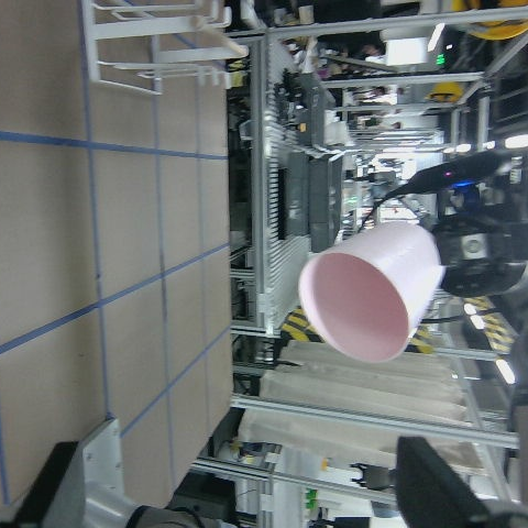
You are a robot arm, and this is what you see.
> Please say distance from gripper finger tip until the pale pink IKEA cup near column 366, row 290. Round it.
approx. 30 centimeters
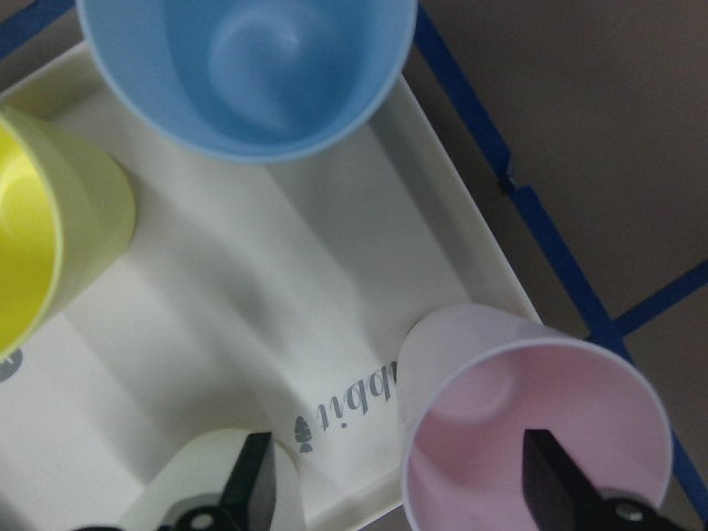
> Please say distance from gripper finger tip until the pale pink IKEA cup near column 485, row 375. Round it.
approx. 8 centimeters
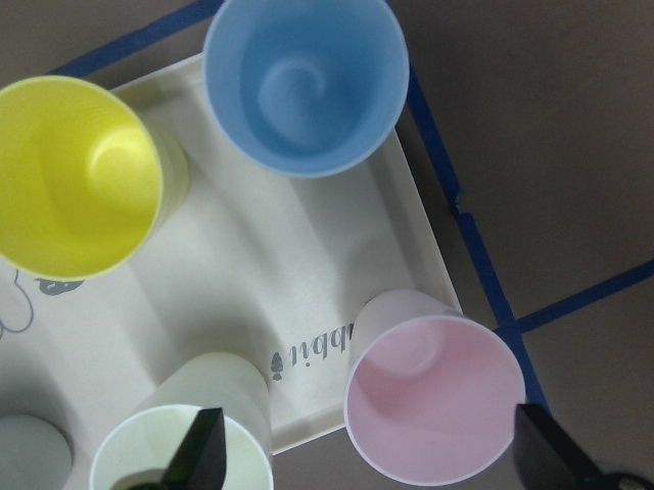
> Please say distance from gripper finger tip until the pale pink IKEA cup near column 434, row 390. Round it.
approx. 12 centimeters
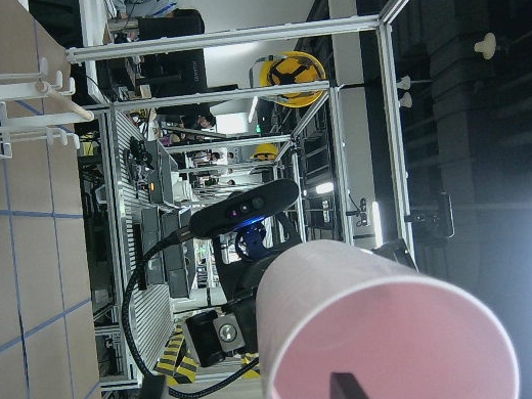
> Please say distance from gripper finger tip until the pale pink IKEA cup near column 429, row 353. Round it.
approx. 10 centimeters
